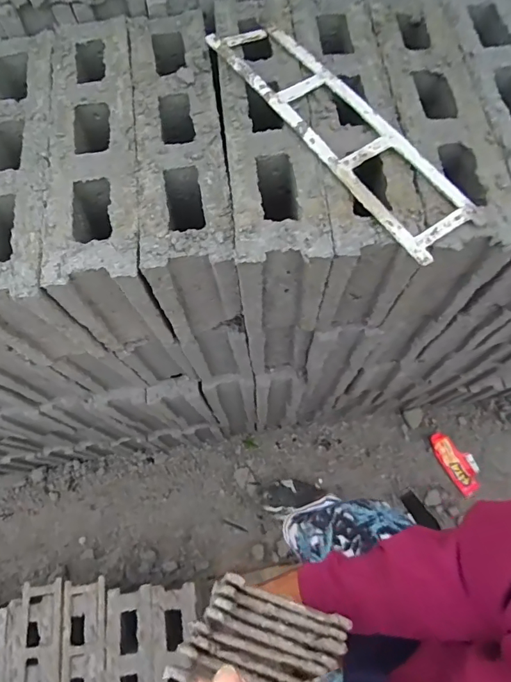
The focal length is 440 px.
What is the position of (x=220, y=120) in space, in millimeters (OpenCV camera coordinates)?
(-40, -253, 511)

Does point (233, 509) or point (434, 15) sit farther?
point (233, 509)

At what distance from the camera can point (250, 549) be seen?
1.264m

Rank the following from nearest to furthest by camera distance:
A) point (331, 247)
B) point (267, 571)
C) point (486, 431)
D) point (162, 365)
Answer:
1. point (331, 247)
2. point (162, 365)
3. point (267, 571)
4. point (486, 431)

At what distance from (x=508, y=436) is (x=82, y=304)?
54.37 inches

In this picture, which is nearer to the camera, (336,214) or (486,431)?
(336,214)

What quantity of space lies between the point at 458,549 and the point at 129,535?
1159 millimetres

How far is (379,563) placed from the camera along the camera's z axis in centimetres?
41.0

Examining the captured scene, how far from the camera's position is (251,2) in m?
0.580

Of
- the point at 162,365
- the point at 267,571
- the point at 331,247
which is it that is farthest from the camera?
the point at 267,571

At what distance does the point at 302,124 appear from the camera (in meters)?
0.476

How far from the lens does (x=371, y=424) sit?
54.87 inches

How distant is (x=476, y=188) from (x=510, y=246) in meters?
0.078

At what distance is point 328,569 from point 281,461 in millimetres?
922

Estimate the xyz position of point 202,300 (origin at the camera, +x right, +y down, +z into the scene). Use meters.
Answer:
(-0.064, -0.049, 0.536)

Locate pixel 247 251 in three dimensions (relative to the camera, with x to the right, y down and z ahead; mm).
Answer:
(-8, -86, 430)

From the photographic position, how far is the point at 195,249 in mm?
449

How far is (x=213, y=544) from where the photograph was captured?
127.6 centimetres

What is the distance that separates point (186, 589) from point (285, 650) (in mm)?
823

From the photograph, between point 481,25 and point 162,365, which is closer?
point 481,25

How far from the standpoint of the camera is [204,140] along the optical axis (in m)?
0.505

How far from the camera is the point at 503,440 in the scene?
4.569ft

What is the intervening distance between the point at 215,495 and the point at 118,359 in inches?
31.57
